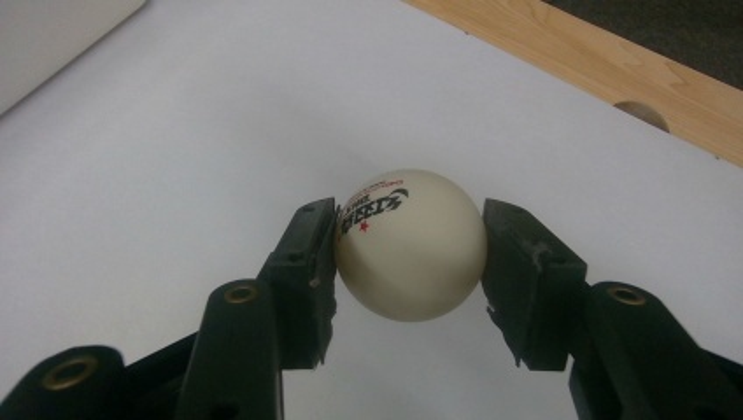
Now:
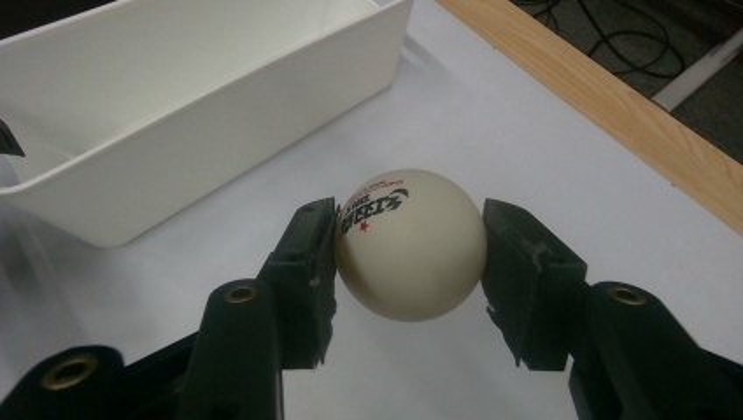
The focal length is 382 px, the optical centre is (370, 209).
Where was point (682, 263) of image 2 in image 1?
[482, 107]
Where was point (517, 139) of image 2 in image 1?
[302, 25]
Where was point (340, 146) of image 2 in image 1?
[100, 77]
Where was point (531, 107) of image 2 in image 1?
out of view
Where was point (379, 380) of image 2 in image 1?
[166, 302]
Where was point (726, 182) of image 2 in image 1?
[531, 23]
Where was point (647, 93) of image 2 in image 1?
out of view
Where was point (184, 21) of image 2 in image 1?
out of view
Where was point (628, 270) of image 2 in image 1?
[427, 127]
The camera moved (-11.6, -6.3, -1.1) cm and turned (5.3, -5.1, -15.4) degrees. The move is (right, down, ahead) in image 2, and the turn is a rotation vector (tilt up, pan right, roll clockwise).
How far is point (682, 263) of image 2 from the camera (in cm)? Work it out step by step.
Same point in image 1: (482, 107)
Lens distortion: small
With the camera's turn undone = (482, 107) rotated by (-5.3, 5.1, 15.4) degrees = (536, 179)
Parallax in x = 536 − 682 = -146 px
Pixels from centre = 536 − 370 = 166 px
Depth = (focal length × move right − pixels from centre × move ahead) ÷ parallax = (382 × (-11.6) − 166 × (-1.1)) ÷ (-146) = (-4431.2 − (-182.6)) ÷ (-146) = -4248.6 ÷ (-146) = 29.1 cm
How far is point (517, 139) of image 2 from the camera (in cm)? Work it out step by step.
Same point in image 1: (302, 25)
Lens distortion: small
With the camera's turn undone = (302, 25) rotated by (-5.3, 5.1, 15.4) degrees = (382, 61)
Parallax in x = 382 − 517 = -135 px
Pixels from centre = 382 − 370 = 12 px
Depth = (focal length × move right − pixels from centre × move ahead) ÷ parallax = (382 × (-11.6) − 12 × (-1.1)) ÷ (-135) = (-4431.2 − (-13.2)) ÷ (-135) = -4418 ÷ (-135) = 32.7 cm
